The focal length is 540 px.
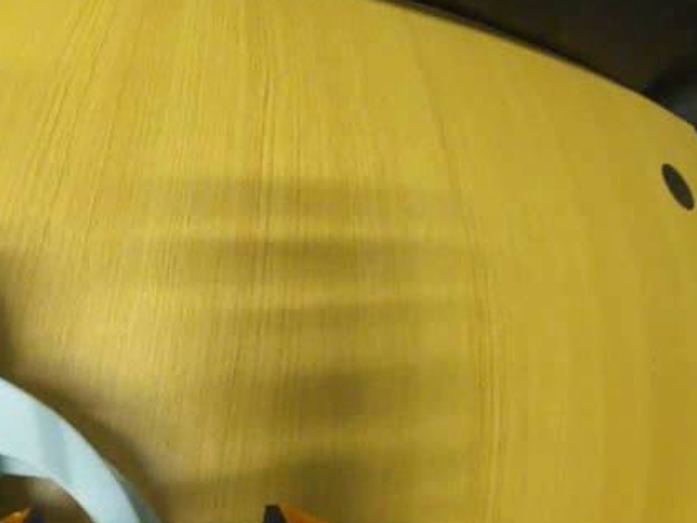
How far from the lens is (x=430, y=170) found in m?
0.32

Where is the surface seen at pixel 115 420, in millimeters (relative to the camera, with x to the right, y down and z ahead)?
(-93, 75, 193)

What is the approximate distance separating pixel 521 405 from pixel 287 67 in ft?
0.86

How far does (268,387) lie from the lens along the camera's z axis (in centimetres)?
22.5

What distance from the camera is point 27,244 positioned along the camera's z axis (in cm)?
20.8

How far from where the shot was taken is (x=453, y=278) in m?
0.29

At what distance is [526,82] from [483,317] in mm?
266

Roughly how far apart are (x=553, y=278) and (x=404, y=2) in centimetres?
28.3

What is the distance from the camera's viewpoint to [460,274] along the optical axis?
0.955ft

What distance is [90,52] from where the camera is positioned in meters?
0.27

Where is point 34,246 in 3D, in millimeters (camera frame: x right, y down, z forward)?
(-141, -10, 209)

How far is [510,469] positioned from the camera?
252 millimetres

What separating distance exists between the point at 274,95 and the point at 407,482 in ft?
0.81

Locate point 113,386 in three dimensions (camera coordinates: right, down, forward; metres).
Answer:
(-0.096, 0.059, 0.199)

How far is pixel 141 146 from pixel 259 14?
0.16 metres

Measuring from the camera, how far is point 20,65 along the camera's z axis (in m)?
0.25

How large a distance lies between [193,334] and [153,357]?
0.02 m

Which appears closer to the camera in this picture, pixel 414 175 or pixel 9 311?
pixel 9 311

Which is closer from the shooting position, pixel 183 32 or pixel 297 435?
pixel 297 435

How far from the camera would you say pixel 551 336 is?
0.29 m
